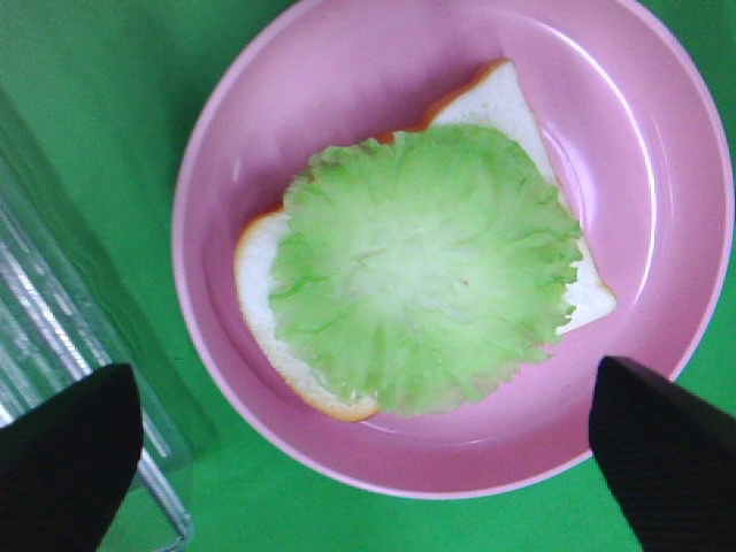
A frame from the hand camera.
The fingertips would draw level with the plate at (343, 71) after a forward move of 11.6cm.
